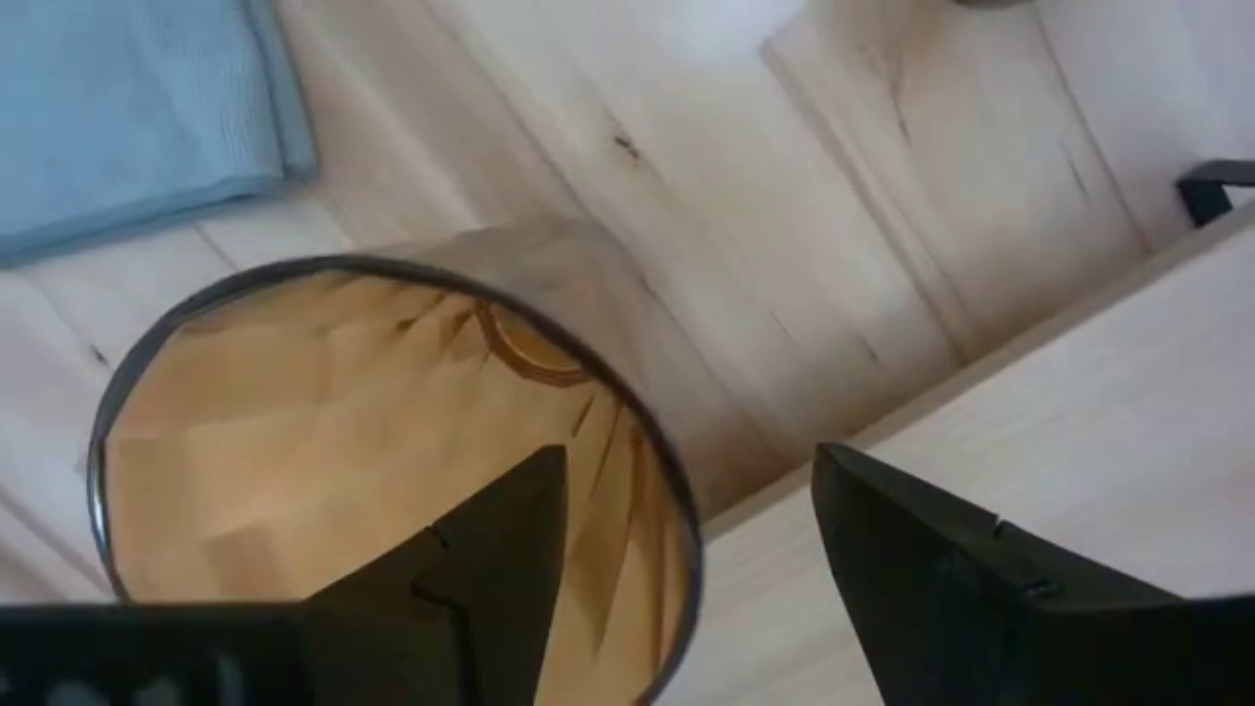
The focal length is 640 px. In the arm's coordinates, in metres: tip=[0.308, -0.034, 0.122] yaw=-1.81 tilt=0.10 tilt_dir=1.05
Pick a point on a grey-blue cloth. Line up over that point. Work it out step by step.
Grey-blue cloth: pixel (153, 130)
Spot straight below the gripper: (693, 288)
Gap right in the image ≈ -0.183 m
Gap up in the image ≈ 0.056 m
Image right, in the arm's axes = (cos(yaw), sin(yaw)) = (cos(-1.81), sin(-1.81)) = (-0.237, -0.972)
Image up, in the arm's axes = (-sin(yaw), cos(yaw)) = (0.972, -0.237)
Move = gap right × image right + gap up × image up = -0.183 × (-0.237, -0.972) + 0.056 × (0.972, -0.237) = (0.098, 0.165) m
Goal = tip + move = (0.308, -0.034) + (0.098, 0.165) = (0.406, 0.131) m
Length of the move = √(0.098² + 0.165²) = 0.192 m
Lined up before moving (within 0.02 m)? 0.192 ≥ 0.02, so no
